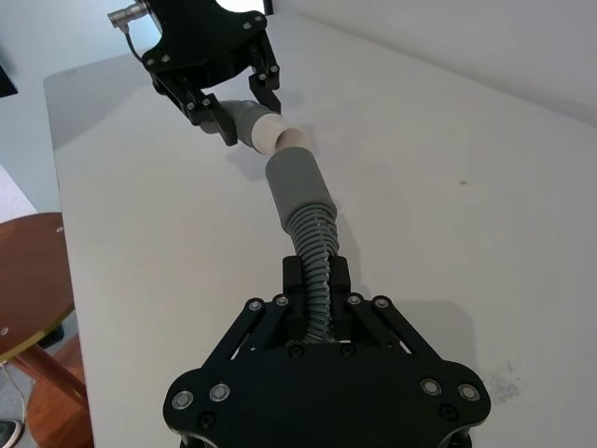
Operator: How much larger is the depth of the surface at 7,245 than that of the surface at 215,153?
Robot: approximately 56.3 centimeters
Operator: Could you estimate how far the round wooden stool seen at 28,281 is from the camera?
Robot: approximately 85.6 centimeters
Operator: i need the depth for the surface at 73,44
Robot: approximately 80.2 centimeters
Operator: distance camera the surface at 569,219
Robot: approximately 28.7 centimeters
Operator: closest to cam between the surface at 118,115 and the surface at 494,245?
Robot: the surface at 494,245
Operator: How much is the distance from the round wooden stool seen at 28,281 to the surface at 494,245?
Robot: approximately 98.6 centimeters
Operator: Let me know the depth of the surface at 509,205.
Robot: approximately 30.2 centimeters
